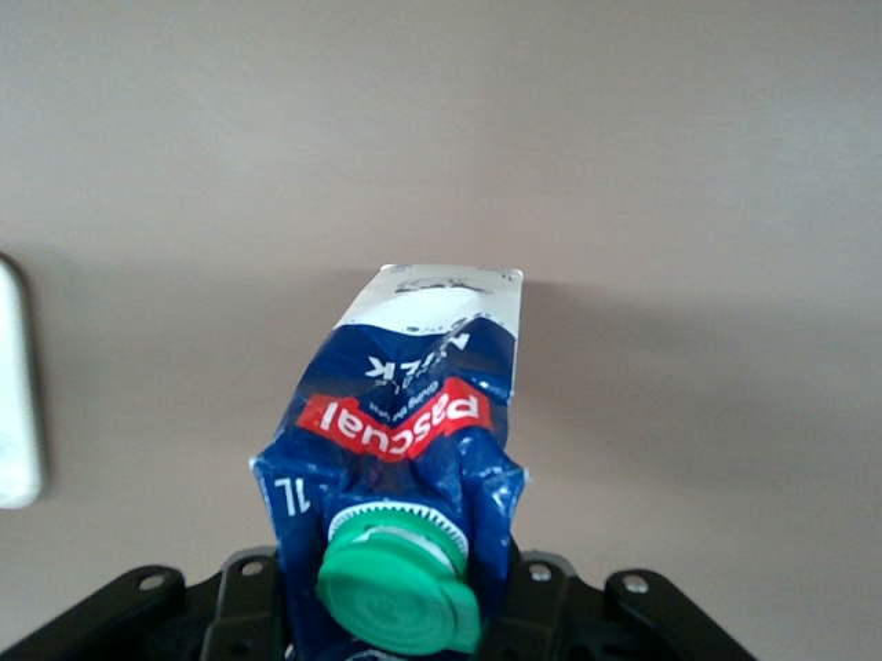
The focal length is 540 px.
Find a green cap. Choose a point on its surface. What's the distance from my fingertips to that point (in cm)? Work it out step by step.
Where the fingertips would meet: pixel (409, 526), depth ≈ 16.4 cm
Green cap: pixel (393, 588), depth ≈ 10.6 cm
Forward = object depth - fingertip depth = 10.6 - 16.4 = -5.8 cm
Right of the fingertips ≈ 0.1 cm
Down from the fingertips ≈ -0.9 cm
Total distance = √(forward² + right² + down²) = √((-5.8)² + 0.1² + (-0.9)²) = 5.9 cm
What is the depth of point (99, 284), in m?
0.409
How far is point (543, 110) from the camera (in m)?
0.347
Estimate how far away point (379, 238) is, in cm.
37.8
